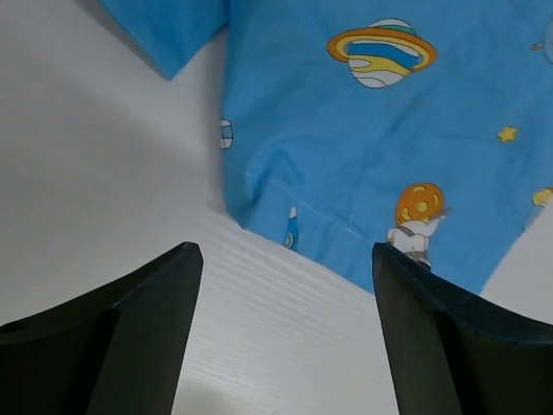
From where the picture was taken, the spot at pixel <485, 25> is about 199 millimetres away.
From where the picture was taken, the spot at pixel <114, 17> is about 177 millimetres away.
From where the picture was taken, the spot at pixel <6, 62> is about 185 millimetres away.
From where the picture was taken, the spot at pixel <416, 240> is about 270 millimetres away.
From where the picture was taken, the spot at pixel <434, 56> is about 209 millimetres away.
From where the picture was taken, the spot at pixel <199, 125> is about 214 millimetres away.
